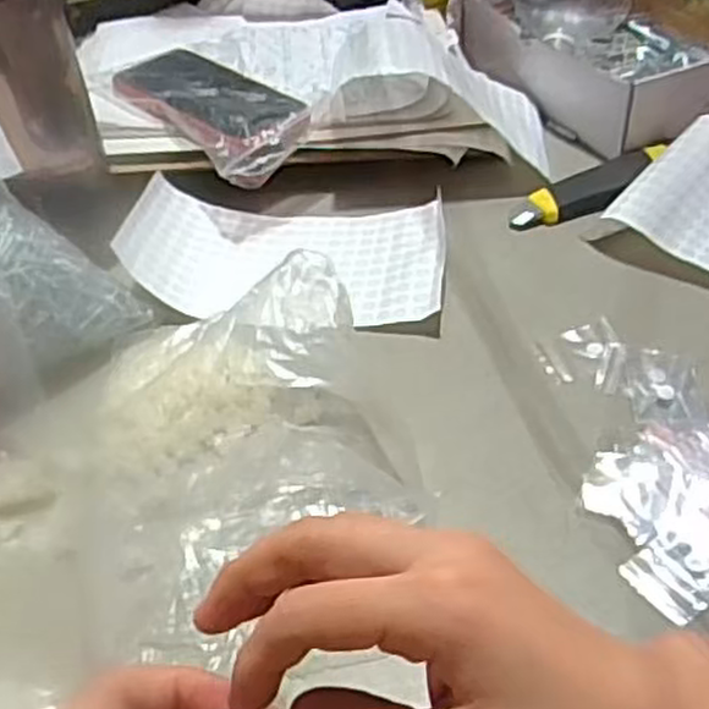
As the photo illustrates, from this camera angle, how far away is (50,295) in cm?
52.3

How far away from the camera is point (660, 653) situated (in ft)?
0.894

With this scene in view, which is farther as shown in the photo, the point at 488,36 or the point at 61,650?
the point at 488,36

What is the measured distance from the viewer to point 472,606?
0.257 metres

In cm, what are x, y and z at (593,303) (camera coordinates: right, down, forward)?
(15.2, -3.2, 56.3)

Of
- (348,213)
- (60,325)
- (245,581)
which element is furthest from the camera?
(348,213)

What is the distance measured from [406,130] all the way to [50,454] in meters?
0.357

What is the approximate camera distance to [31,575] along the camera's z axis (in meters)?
0.441

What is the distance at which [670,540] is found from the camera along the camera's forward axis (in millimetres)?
418

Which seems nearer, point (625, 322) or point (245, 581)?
point (245, 581)

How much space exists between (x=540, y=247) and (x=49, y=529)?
1.189 feet

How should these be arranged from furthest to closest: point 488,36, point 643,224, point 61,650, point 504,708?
point 488,36 → point 643,224 → point 61,650 → point 504,708

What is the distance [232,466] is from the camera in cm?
47.9

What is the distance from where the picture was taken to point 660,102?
2.206ft

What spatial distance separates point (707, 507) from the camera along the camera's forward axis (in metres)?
0.431

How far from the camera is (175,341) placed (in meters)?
0.512

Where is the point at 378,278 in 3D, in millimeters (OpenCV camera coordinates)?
(16, -50, 592)

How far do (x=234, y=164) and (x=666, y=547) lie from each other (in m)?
0.383

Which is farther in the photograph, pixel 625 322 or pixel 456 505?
pixel 625 322

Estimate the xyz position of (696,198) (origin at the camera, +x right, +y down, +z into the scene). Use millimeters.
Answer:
(232, -105, 601)

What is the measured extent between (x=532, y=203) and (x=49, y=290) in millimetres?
336

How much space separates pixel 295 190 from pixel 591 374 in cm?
27.6

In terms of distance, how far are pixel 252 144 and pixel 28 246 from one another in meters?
0.176
